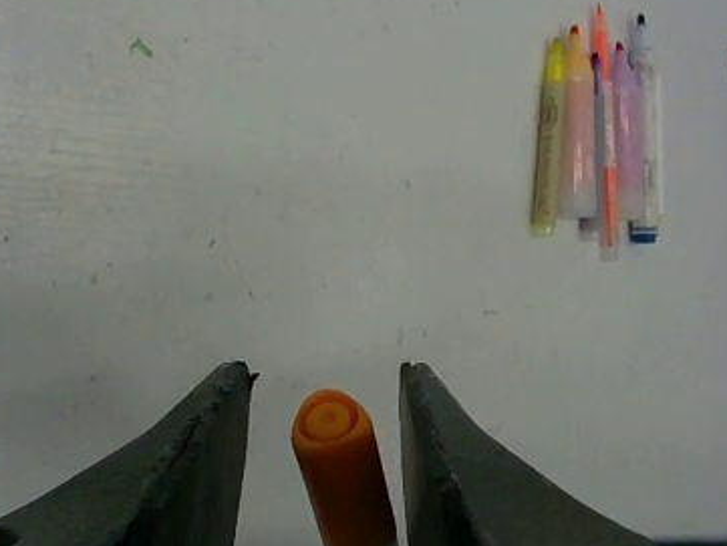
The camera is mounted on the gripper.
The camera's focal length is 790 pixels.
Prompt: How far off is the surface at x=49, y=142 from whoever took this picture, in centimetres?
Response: That's 23.7 centimetres.

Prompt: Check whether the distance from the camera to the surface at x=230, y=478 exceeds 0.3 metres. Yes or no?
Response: no

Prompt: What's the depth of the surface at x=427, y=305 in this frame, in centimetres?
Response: I'd estimate 35.2 centimetres.

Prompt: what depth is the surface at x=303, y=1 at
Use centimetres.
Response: Estimated at 30.1 centimetres.

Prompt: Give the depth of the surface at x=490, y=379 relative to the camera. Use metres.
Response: About 0.382 metres.

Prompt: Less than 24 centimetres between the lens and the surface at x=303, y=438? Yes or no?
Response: yes

